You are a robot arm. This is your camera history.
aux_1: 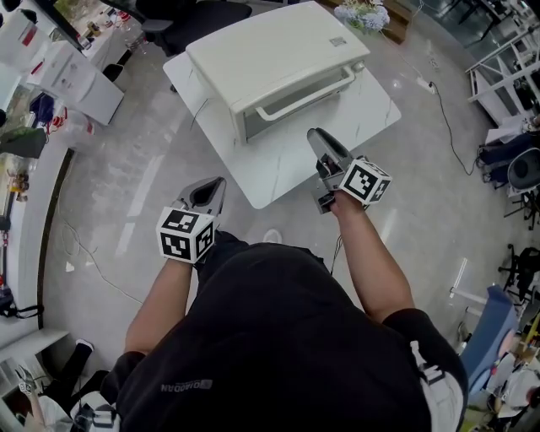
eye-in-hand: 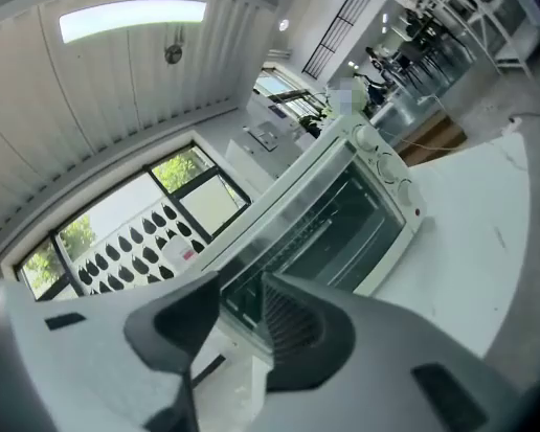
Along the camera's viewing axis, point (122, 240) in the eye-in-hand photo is 1.51 metres out.
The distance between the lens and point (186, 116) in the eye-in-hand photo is 2.08 metres.
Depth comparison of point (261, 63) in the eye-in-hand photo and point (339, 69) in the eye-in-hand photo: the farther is point (339, 69) in the eye-in-hand photo.
